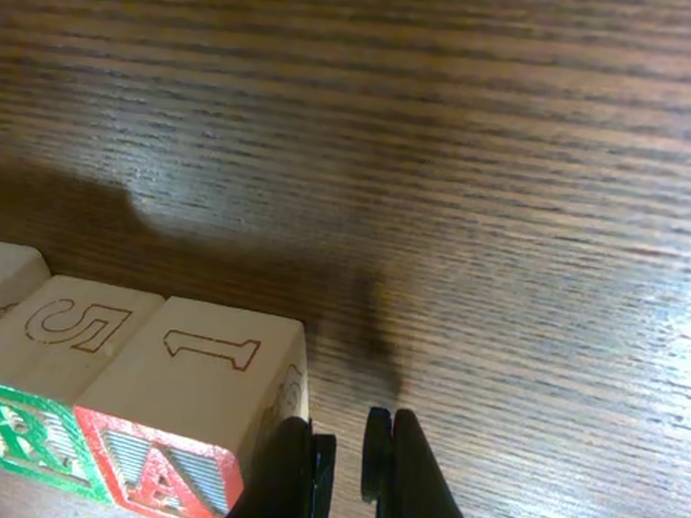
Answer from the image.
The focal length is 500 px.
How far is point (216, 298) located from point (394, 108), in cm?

About 5.3 cm, straight-line.

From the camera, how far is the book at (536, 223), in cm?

I don't see the book anywhere in the frame.

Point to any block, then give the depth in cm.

(159, 470), 8.5 cm

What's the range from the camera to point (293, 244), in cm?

Approximately 8.9 cm.

